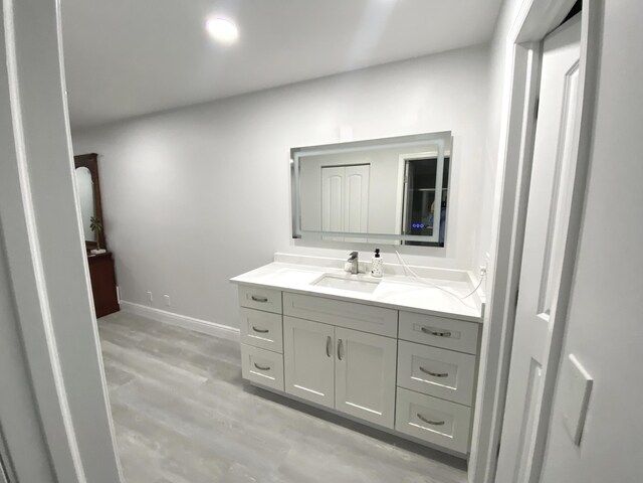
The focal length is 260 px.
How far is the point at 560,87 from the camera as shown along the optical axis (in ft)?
2.72

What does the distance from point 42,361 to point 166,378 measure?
2.25m

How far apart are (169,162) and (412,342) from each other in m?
2.77

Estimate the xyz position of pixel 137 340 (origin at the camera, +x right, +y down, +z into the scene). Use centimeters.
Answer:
(-189, 102, 271)

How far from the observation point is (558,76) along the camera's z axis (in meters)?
0.85

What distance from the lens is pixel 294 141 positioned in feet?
6.98

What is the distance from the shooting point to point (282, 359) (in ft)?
5.92

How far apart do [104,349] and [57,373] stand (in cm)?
293

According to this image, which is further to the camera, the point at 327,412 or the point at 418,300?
the point at 327,412

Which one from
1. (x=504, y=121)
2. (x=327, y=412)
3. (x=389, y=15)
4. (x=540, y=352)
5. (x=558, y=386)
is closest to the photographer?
(x=558, y=386)

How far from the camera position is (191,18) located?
1.32 meters

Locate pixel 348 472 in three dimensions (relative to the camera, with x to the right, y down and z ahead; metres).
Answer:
(0.14, 1.22, 1.40)

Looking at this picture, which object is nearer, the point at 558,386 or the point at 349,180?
the point at 558,386

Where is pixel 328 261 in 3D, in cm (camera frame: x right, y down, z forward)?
(5, 16, 215)

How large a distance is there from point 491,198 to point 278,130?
5.35ft

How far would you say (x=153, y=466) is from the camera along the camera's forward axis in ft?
4.72

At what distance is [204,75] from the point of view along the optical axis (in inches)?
75.4

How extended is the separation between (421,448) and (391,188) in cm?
161

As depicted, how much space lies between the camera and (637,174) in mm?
351

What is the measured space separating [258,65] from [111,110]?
1.81 meters

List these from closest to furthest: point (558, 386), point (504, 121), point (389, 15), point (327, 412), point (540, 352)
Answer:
1. point (558, 386)
2. point (540, 352)
3. point (504, 121)
4. point (389, 15)
5. point (327, 412)

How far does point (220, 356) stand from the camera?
2.44 metres

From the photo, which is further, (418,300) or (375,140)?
(375,140)
